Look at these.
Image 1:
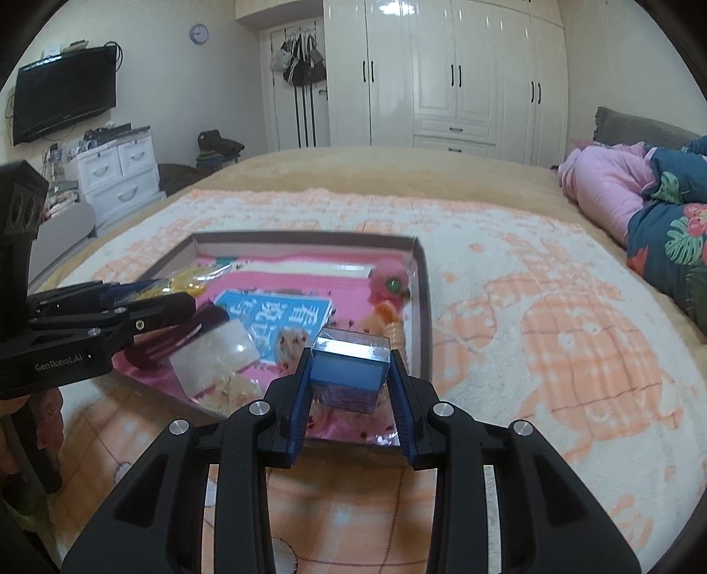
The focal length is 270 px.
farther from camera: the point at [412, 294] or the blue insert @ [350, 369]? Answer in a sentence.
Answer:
It's the point at [412, 294].
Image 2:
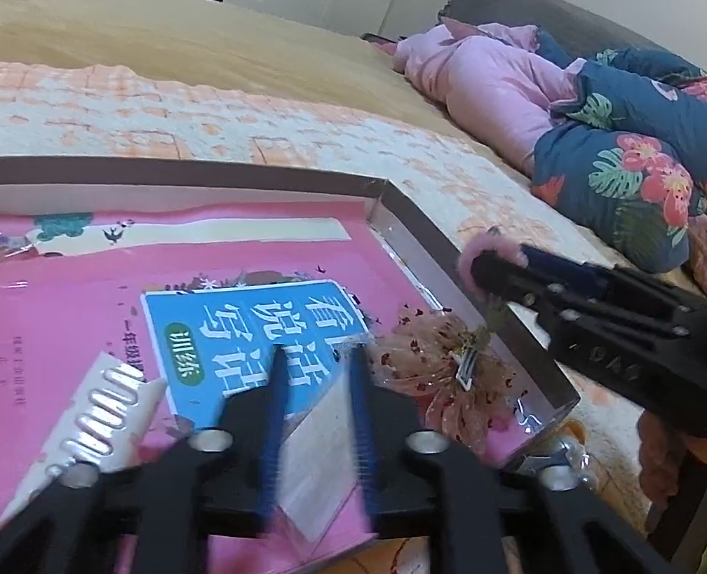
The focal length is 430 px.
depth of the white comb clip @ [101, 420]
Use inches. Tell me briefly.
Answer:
4.4 inches from the camera.
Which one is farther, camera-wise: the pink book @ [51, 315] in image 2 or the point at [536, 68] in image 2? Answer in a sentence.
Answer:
That would be the point at [536, 68] in image 2.
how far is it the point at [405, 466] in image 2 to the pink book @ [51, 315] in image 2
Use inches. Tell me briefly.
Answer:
6.8 inches or so.
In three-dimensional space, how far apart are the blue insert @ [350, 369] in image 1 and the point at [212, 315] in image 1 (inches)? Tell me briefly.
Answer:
About 6.2 inches.
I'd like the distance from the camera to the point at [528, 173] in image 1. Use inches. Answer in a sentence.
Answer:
It's 38.8 inches away.
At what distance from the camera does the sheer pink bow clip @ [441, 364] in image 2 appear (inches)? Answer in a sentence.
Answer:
It's about 8.5 inches away.
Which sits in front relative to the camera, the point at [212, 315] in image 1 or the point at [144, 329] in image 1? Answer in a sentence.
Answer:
The point at [144, 329] in image 1 is closest.
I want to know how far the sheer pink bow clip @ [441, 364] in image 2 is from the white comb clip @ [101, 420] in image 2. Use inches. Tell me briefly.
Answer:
About 6.3 inches, straight-line.
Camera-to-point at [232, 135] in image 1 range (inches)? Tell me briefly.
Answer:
90.7 inches.
